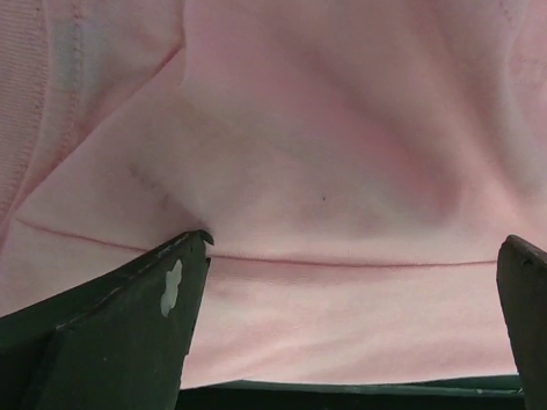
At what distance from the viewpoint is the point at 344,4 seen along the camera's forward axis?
0.392ft

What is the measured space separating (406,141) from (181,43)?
0.07 metres

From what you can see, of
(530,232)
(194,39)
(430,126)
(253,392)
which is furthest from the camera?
(253,392)

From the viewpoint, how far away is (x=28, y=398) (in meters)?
0.08

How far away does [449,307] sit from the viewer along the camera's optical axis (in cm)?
19.7

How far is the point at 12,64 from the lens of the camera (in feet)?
0.40

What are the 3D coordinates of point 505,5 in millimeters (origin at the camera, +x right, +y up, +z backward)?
(59, 51, -117)

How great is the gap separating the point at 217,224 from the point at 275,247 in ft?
0.07

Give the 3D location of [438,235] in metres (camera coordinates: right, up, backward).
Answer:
(0.056, -0.011, -0.165)

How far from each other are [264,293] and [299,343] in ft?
0.10

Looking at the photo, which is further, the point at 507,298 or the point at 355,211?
the point at 355,211

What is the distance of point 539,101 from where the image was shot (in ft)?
0.46

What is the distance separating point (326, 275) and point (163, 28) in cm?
9.5

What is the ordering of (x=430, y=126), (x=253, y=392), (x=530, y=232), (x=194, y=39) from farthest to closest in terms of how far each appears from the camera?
(x=253, y=392)
(x=530, y=232)
(x=430, y=126)
(x=194, y=39)

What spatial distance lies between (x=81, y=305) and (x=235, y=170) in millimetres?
59

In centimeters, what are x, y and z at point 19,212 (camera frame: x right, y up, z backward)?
(-6.7, -0.2, -14.3)

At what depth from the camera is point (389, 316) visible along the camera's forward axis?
0.19 meters

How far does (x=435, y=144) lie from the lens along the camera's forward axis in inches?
5.75

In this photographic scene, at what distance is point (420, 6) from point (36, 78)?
93 mm

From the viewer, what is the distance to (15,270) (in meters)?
0.15

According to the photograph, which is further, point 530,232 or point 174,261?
point 530,232

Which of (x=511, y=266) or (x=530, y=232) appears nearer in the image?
(x=511, y=266)

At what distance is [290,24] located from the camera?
0.12 metres
